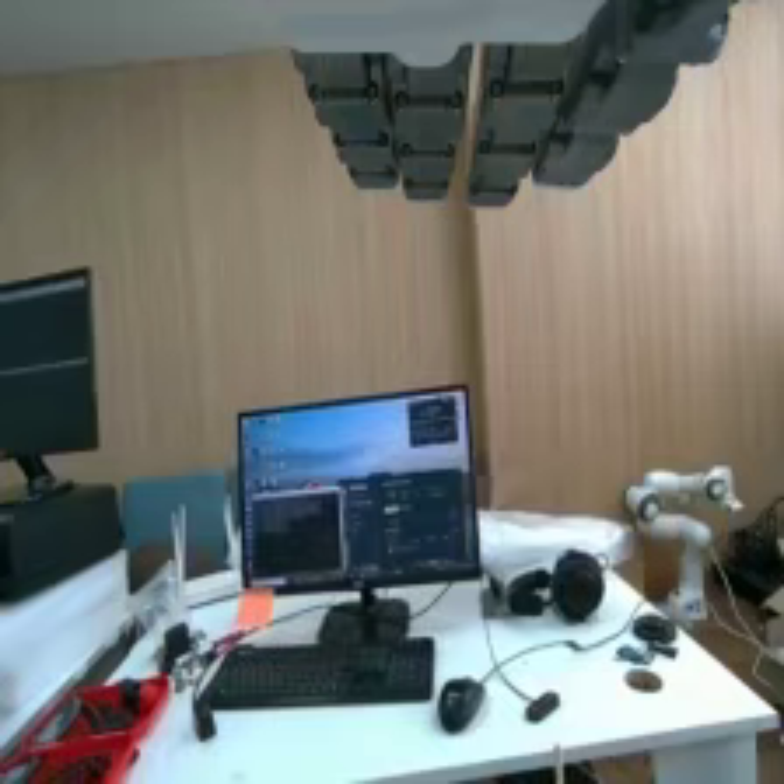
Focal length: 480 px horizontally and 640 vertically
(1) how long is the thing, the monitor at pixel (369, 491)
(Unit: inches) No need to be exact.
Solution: Approx. 21in
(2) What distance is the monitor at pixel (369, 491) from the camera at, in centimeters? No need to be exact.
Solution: Approx. 109cm
